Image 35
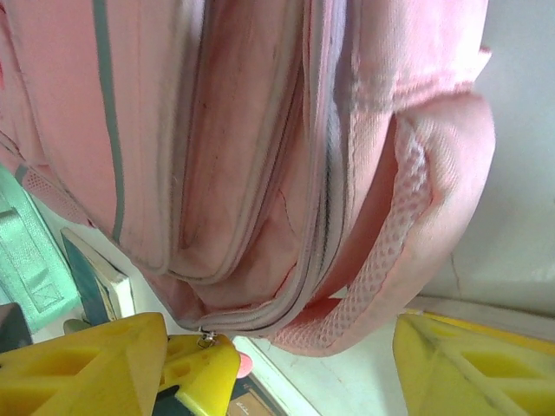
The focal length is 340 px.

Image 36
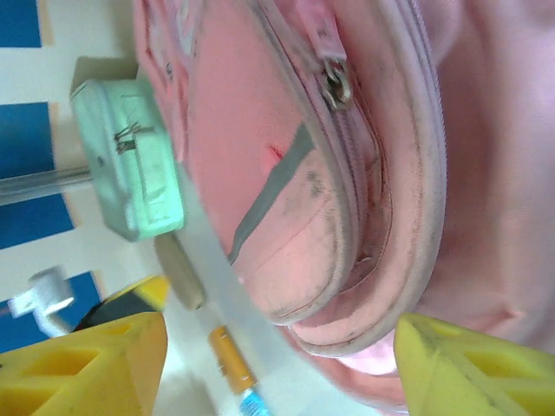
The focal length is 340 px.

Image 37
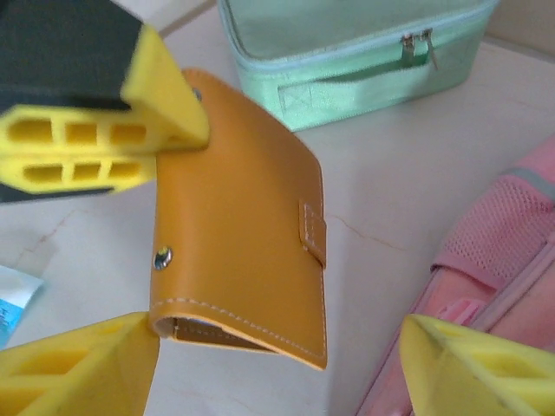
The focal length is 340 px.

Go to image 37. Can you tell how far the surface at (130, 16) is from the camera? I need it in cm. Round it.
The camera is 10 cm from the surface at (130, 16).
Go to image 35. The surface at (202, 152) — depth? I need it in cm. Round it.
About 15 cm.
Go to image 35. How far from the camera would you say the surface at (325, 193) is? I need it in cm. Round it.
The surface at (325, 193) sits about 10 cm away.
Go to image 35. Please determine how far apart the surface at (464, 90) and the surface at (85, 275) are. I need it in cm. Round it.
I get 48 cm.
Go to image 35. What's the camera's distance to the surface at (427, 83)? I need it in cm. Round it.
Its depth is about 9 cm.
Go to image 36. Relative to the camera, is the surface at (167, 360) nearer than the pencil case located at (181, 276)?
No
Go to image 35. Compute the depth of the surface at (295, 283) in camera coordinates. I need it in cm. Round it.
The surface at (295, 283) sits about 13 cm away.
